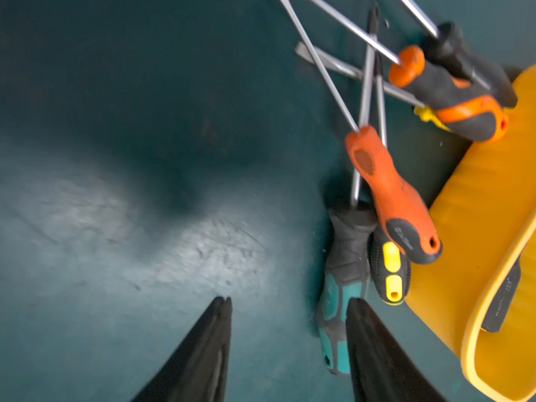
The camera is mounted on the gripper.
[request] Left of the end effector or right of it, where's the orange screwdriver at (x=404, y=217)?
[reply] Right for the orange screwdriver at (x=404, y=217).
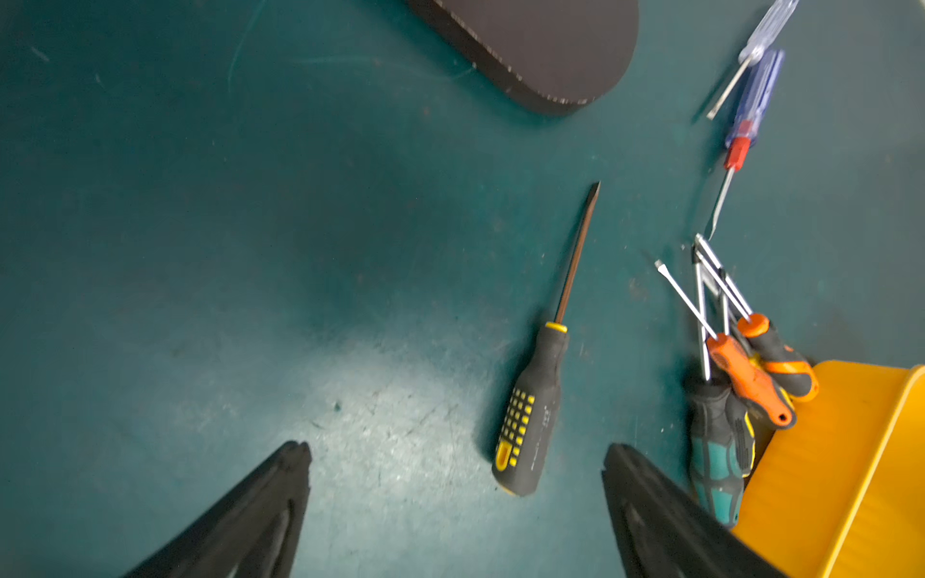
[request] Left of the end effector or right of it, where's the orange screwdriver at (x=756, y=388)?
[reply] Right for the orange screwdriver at (x=756, y=388).
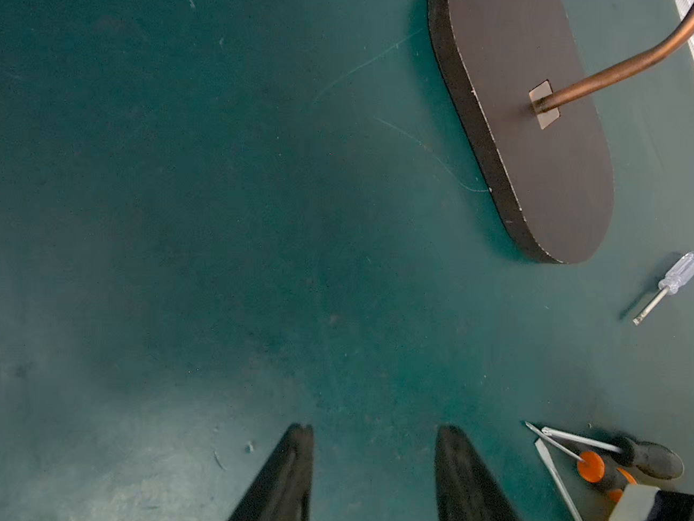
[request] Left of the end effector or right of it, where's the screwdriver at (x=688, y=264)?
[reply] Right for the screwdriver at (x=688, y=264).
